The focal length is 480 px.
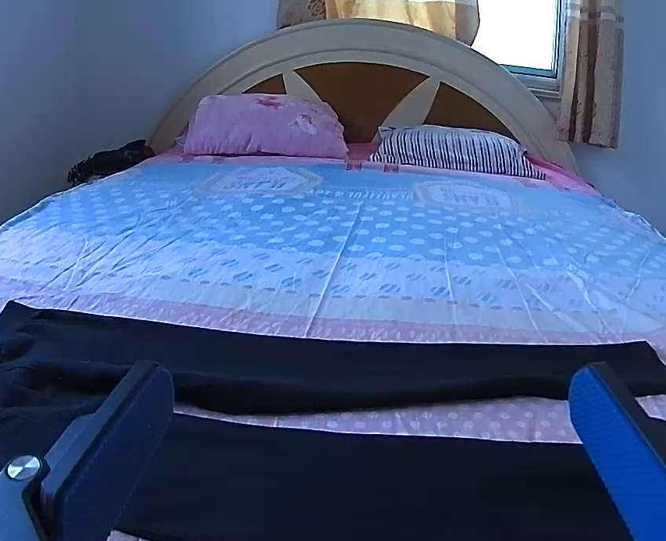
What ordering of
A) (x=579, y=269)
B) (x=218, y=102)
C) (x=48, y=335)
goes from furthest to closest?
(x=218, y=102) > (x=579, y=269) > (x=48, y=335)

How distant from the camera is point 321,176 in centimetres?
138.7

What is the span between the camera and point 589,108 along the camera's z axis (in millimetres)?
1766

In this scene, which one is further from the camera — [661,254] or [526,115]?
[526,115]

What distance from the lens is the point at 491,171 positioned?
1.602 metres

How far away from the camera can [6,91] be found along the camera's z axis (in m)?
1.555

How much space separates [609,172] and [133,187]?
192.0cm

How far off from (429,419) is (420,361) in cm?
9.9

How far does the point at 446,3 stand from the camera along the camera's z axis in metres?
1.764

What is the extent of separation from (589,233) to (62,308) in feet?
3.495

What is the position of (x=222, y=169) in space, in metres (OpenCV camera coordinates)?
(-0.347, -0.309, 1.443)

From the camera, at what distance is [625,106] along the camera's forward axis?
1.767 meters

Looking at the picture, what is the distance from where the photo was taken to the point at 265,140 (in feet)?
5.235

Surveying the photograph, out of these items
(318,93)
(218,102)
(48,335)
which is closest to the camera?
(48,335)

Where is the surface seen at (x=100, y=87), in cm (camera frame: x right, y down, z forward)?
(-116.9, -86.8, 205.3)

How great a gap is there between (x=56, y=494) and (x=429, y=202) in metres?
1.181

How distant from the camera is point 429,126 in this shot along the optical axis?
1801 millimetres

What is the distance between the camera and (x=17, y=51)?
1.555 m

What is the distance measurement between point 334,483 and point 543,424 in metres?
0.206

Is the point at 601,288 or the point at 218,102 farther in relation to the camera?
the point at 218,102

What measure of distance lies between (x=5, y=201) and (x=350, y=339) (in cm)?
180.5

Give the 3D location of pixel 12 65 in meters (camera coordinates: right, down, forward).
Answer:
(-1.368, -0.810, 1.551)
